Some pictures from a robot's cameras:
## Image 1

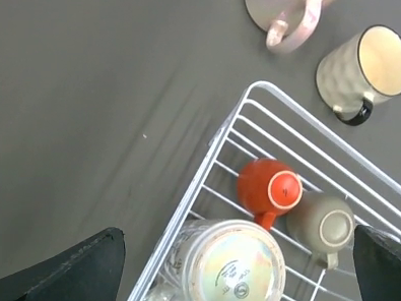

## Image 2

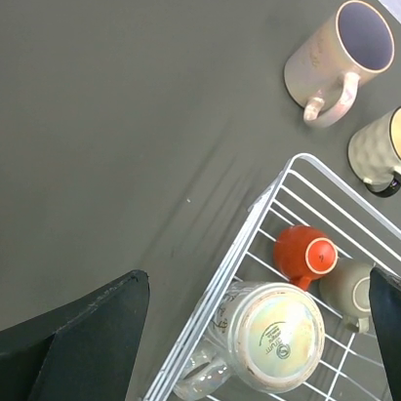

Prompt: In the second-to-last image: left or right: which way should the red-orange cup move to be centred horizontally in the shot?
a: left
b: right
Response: a

